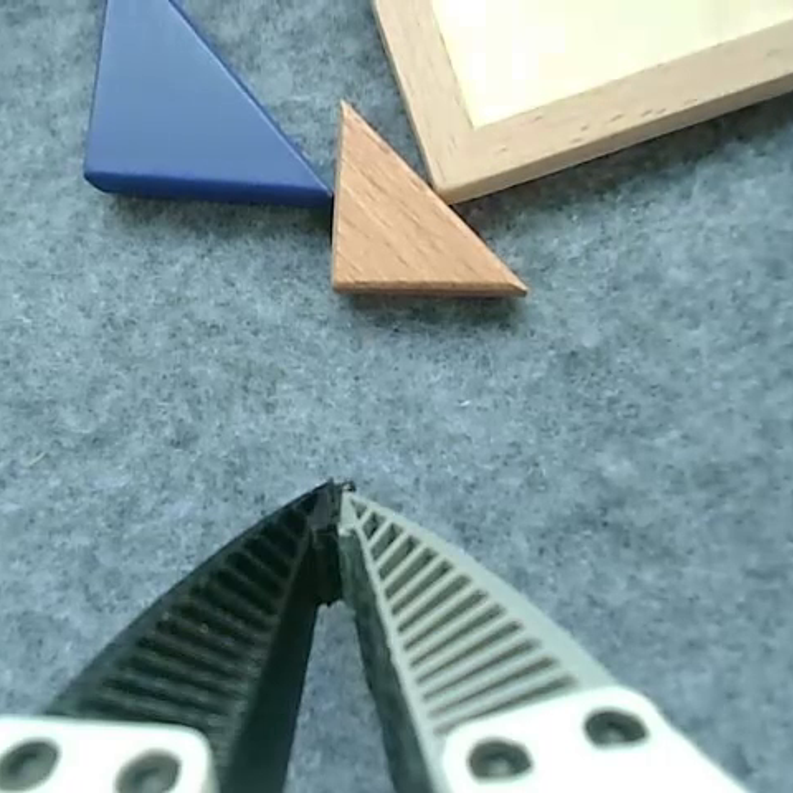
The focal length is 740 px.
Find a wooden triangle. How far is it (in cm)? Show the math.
Location: (397, 230)
Edge pixels: (339, 290), (435, 195)
Size in pixels = sqrt((435 - 339)^2 + (290 - 195)^2) = 135 px
Real size ≈ 2.3 cm
Distance = focal length * real size / size in pixels = 740 * 2.3 / 135 = 12.6 cm
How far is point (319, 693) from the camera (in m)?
0.133
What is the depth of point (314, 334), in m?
0.140
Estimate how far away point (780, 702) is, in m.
0.124
